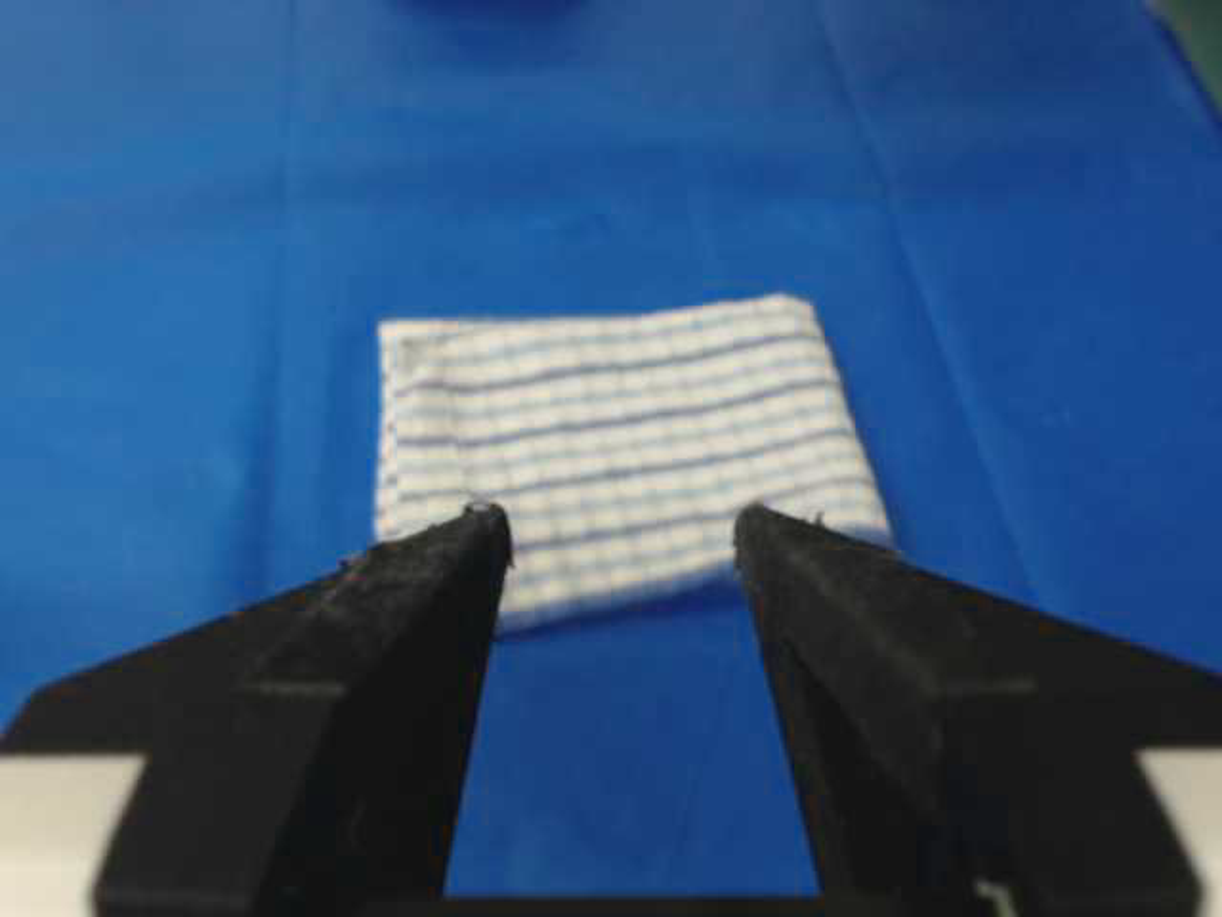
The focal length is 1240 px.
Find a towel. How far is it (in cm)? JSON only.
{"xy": [621, 434], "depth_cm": 47.4}
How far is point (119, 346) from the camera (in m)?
0.51
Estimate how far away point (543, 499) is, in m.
0.45
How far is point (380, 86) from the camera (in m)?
0.63
